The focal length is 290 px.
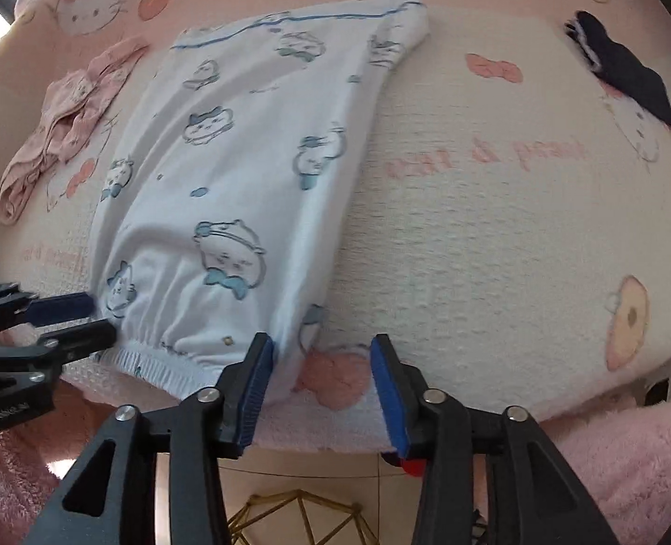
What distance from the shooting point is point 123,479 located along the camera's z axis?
0.038 metres

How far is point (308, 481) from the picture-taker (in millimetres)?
584

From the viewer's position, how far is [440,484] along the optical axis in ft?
0.151

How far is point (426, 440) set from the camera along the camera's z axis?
6.2cm

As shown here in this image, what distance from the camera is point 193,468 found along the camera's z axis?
0.148 feet

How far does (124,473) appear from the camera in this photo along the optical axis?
1.55 inches

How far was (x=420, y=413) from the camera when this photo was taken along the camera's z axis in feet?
0.228
